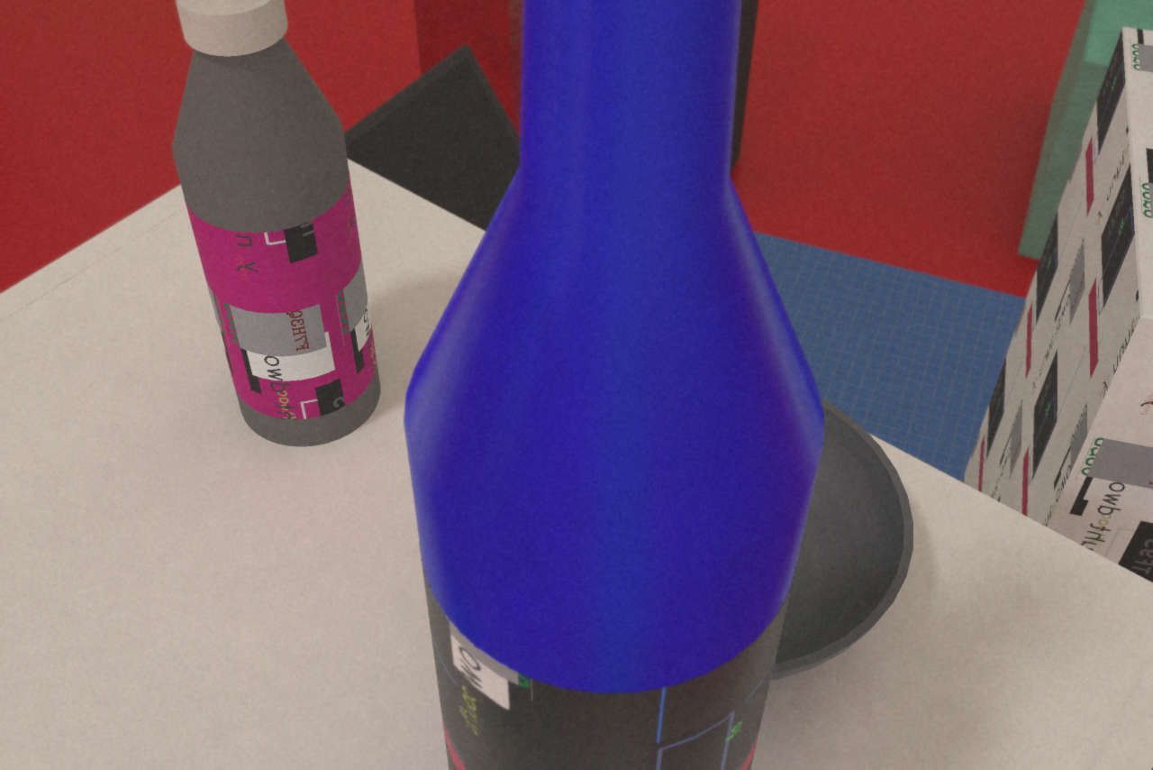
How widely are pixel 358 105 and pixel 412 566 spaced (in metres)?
2.16

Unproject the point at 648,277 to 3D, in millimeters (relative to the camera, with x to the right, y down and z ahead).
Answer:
(10, -16, 186)

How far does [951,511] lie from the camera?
452mm

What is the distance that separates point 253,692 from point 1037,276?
443 mm

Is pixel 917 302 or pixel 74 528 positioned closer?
pixel 74 528

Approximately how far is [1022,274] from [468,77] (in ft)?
4.43

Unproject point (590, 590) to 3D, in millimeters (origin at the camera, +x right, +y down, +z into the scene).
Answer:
(2, 33, 209)

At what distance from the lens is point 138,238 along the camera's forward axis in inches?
21.73

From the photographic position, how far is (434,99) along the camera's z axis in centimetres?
107.2

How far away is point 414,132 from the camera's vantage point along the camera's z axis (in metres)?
1.05

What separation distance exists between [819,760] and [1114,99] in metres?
0.32

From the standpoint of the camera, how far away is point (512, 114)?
2.14 metres

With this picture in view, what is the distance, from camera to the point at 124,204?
2259 mm

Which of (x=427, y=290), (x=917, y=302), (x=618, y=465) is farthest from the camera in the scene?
(x=917, y=302)

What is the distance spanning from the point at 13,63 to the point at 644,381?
2717 mm

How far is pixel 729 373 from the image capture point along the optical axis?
0.20m

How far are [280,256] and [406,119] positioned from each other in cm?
67.1

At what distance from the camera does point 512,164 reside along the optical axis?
1.13 metres

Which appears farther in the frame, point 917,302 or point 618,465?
point 917,302

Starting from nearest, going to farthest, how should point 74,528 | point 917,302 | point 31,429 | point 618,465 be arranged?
point 618,465 → point 74,528 → point 31,429 → point 917,302

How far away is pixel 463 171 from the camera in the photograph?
3.572ft

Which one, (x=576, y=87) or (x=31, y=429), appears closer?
(x=576, y=87)

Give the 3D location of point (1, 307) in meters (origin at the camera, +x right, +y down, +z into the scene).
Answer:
(-0.234, -0.031, 0.520)
